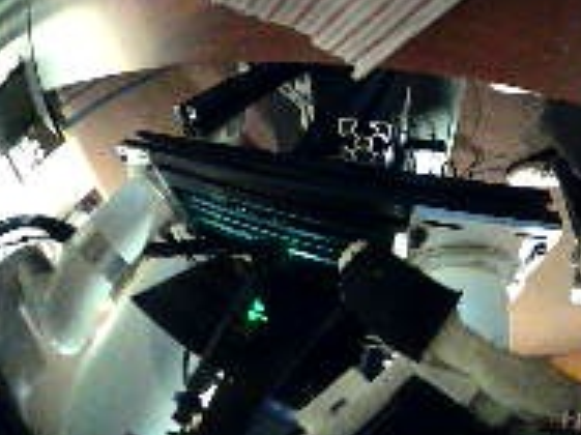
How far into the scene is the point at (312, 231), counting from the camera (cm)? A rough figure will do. 25 centimetres
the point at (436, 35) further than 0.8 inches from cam yes
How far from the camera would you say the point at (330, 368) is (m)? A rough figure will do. 0.28 metres
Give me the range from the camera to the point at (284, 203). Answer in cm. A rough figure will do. 24 centimetres
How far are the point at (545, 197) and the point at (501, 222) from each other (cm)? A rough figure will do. 6 centimetres
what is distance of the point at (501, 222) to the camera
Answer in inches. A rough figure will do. 5 inches
